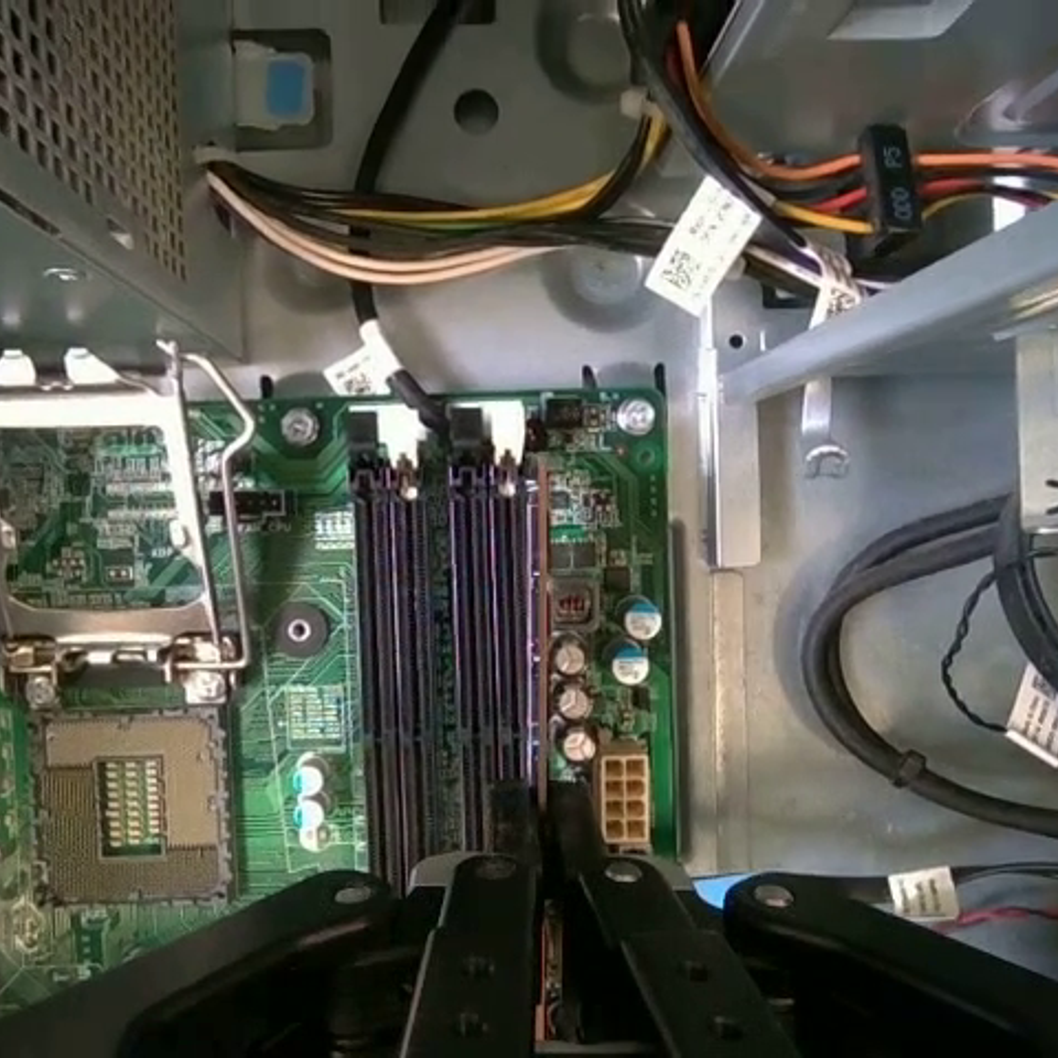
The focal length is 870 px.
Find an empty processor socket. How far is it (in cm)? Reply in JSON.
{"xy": [124, 794], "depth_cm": 18.7}
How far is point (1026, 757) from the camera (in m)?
0.204
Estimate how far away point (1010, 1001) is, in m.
0.081
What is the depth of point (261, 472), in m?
0.187
